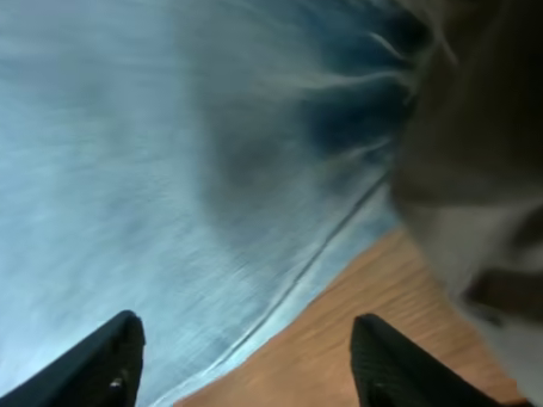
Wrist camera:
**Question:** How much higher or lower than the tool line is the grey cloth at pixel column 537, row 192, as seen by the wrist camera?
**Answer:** Up by 0.035 meters

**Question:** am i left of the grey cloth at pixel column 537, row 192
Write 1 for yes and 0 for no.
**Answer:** 1

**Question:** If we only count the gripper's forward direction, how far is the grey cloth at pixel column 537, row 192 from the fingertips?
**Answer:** 0.007 meters

